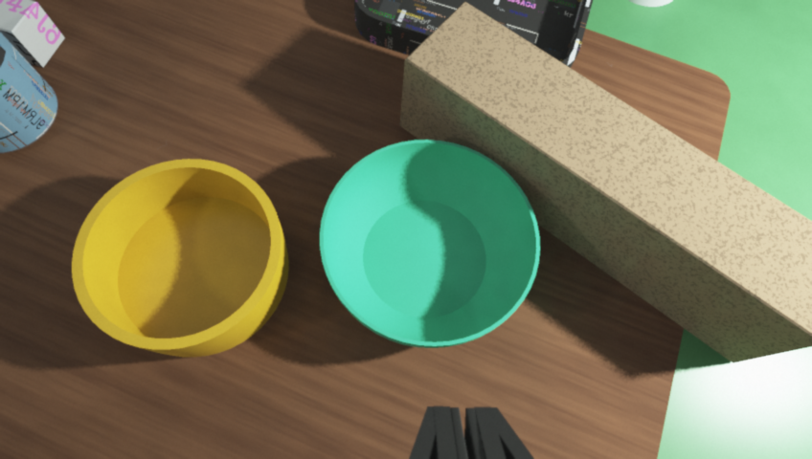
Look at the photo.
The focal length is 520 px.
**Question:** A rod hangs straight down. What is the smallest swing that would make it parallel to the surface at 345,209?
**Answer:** 28 deg

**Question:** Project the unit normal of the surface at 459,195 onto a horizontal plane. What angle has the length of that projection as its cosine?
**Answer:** 50 deg

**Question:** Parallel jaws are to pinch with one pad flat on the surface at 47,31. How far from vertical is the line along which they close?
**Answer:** 90 deg

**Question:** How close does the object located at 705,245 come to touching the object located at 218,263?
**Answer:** 9 cm

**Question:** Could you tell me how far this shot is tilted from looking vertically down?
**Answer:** 22 deg

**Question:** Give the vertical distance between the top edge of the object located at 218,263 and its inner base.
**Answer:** 3 cm

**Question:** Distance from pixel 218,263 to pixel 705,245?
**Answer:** 23 cm

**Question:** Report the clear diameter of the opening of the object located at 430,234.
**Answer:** 10 cm

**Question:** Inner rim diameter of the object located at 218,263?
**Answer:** 8 cm

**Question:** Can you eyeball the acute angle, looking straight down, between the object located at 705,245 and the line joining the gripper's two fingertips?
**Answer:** 38 deg

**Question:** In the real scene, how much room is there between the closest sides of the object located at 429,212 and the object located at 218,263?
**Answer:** 2 cm

